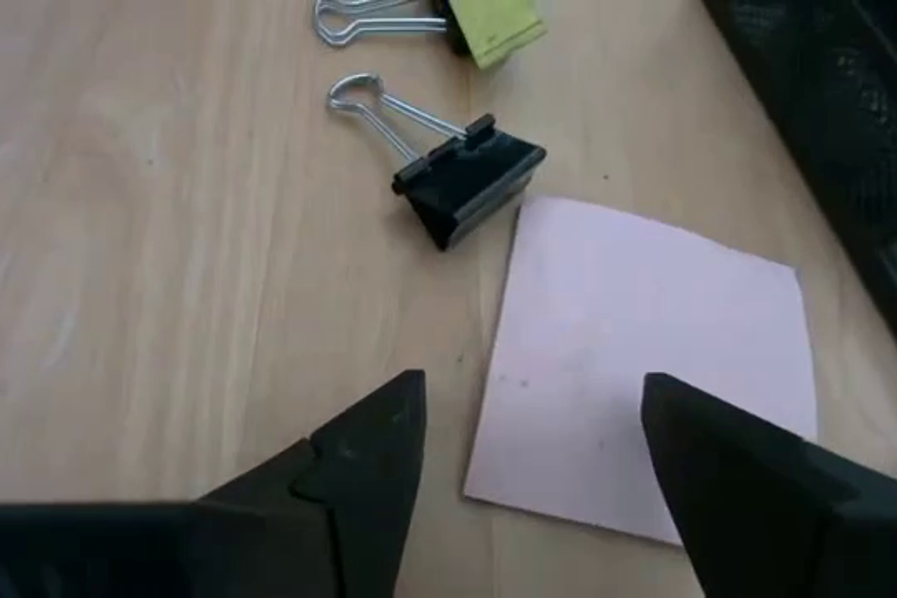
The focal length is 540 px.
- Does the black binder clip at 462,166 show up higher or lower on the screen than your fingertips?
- higher
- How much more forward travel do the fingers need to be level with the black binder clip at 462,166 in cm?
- approximately 2.3 centimetres
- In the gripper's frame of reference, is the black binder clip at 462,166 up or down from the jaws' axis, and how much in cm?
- 4.2 centimetres up
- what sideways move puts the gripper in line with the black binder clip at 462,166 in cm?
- 1.5 centimetres to the left
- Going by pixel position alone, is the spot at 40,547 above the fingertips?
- no
